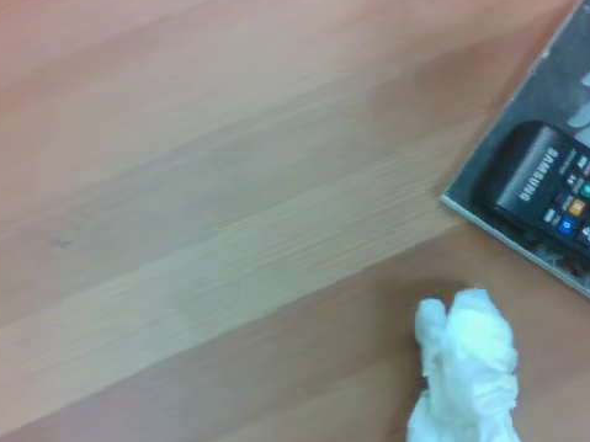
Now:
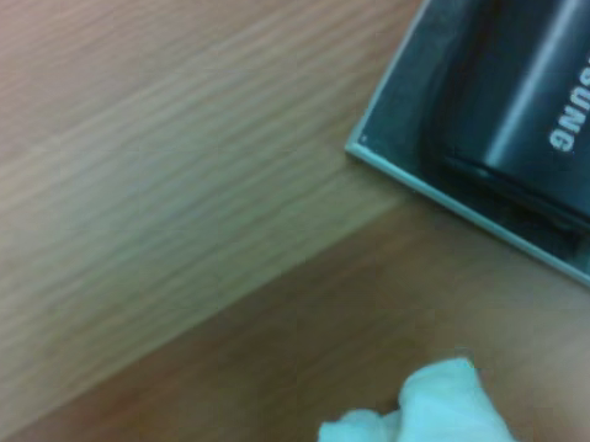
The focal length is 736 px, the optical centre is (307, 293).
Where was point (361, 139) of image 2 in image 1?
[446, 194]
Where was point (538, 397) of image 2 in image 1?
hidden
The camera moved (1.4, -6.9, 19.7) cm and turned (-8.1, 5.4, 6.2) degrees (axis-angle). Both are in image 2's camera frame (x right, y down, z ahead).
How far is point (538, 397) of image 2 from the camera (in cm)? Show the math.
Match in image 1: hidden, so can't triangulate
Depth ≈ 15.3 cm
